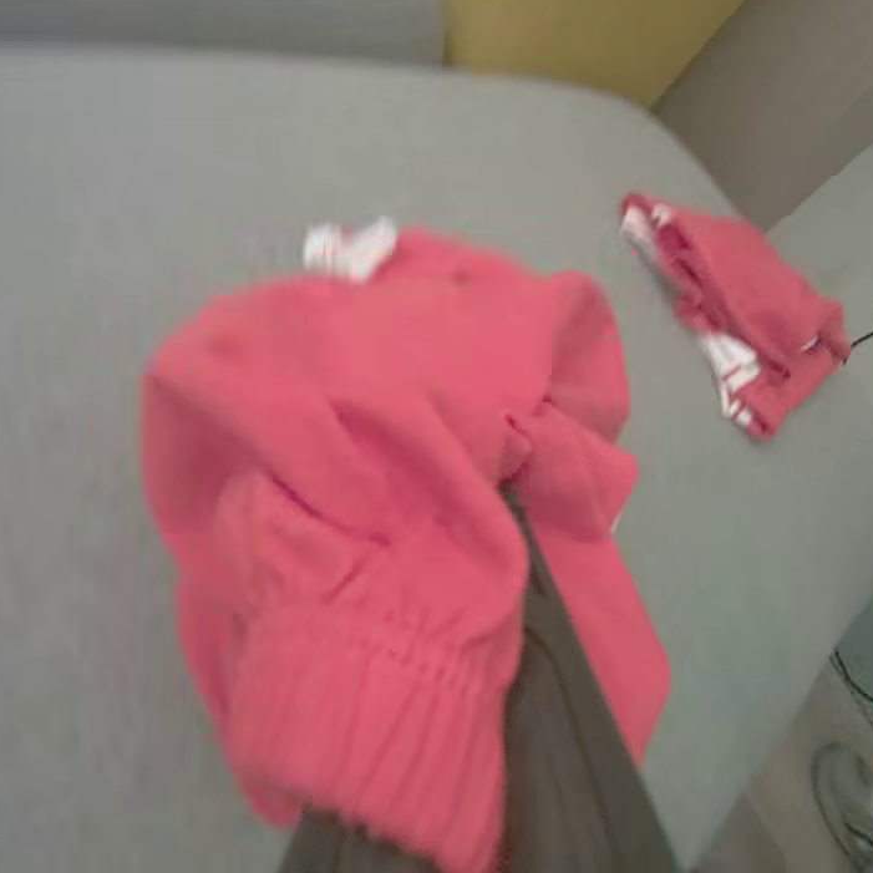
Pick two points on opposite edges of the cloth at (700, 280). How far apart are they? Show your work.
Physical size ≈ 21.1 cm
Edge pixels: (623, 206), (814, 390)
Size in the image = √((814 − 623)² + (390 − 206)²) = 265 px
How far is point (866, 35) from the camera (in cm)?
65.1
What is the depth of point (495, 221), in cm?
39.6
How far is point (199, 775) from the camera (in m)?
0.19
